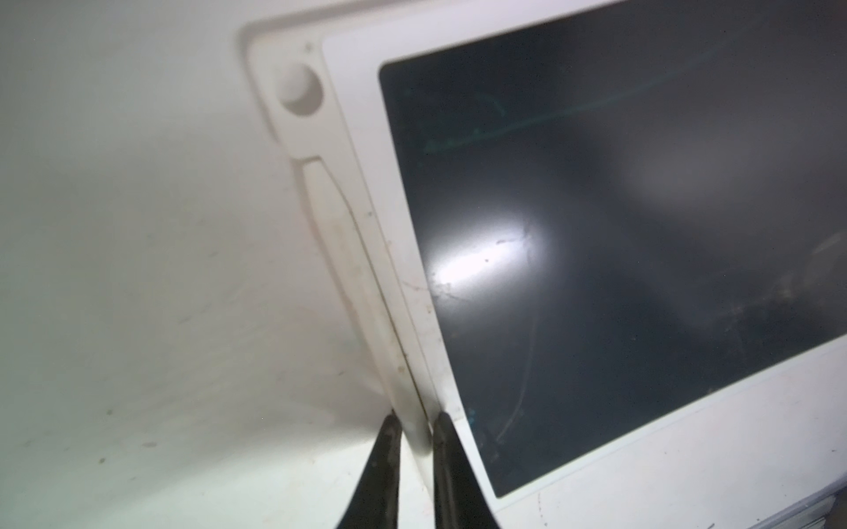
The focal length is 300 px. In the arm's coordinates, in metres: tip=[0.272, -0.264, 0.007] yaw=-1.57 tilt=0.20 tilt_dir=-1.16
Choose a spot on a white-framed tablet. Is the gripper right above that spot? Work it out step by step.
White-framed tablet: at (719, 463)
Spot straight below the gripper: (418, 428)
Gap right in the image ≈ 0.154 m
Gap up in the image ≈ -0.062 m
Image right, in the arm's axes = (cos(yaw), sin(yaw)) = (cos(-1.57), sin(-1.57)) = (0.001, -1.000)
Image up, in the arm's axes = (-sin(yaw), cos(yaw)) = (1.000, 0.001)
Move = gap right × image right + gap up × image up = 0.154 × (0.001, -1.000) + (-0.062) × (1.000, 0.001) = (-0.062, -0.154) m
New position = tip + move = (0.272, -0.264) + (-0.062, -0.154) = (0.210, -0.418) m
Distance to move = √((-0.062)² + (-0.154)²) = 0.166 m
Lined up (within 0.02 m)? 0.166 ≥ 0.02, so no
